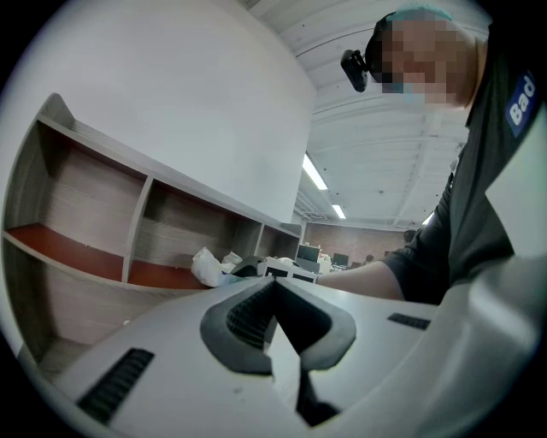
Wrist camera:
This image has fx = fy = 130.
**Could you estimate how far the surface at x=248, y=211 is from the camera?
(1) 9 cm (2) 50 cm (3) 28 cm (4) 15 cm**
(2)

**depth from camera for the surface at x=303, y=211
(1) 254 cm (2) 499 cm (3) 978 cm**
(2)

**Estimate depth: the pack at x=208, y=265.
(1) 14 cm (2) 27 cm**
(2)

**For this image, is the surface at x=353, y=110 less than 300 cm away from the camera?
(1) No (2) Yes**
(2)

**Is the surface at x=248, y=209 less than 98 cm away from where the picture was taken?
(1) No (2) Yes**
(2)

